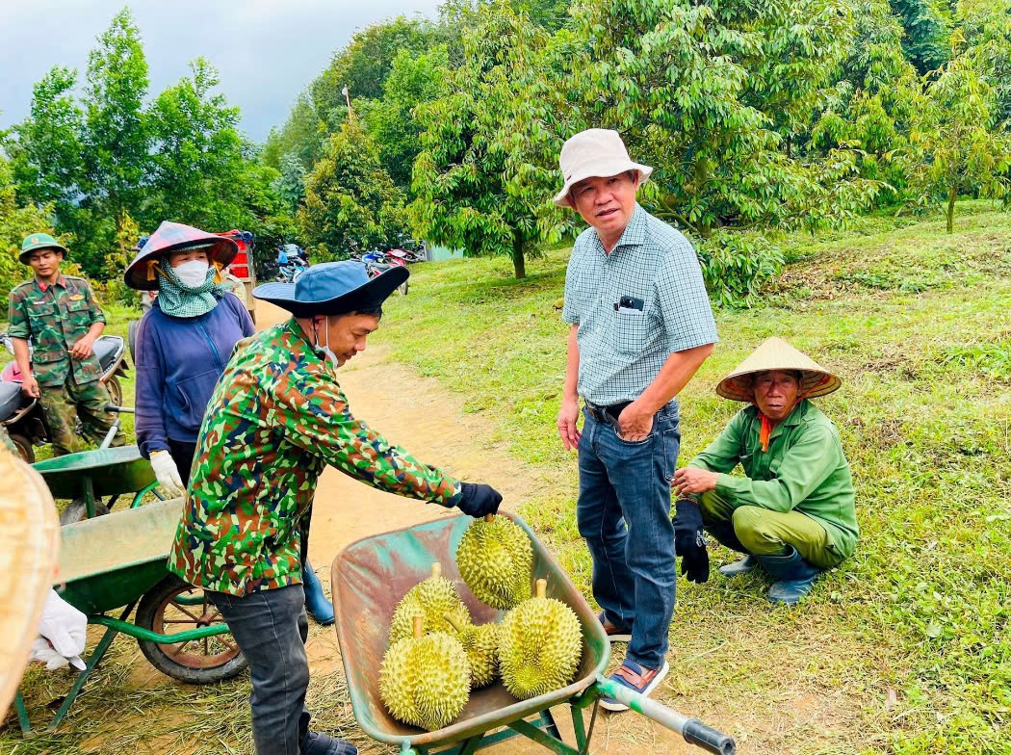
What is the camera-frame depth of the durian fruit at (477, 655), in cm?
263.5
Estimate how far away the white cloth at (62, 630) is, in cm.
294.3
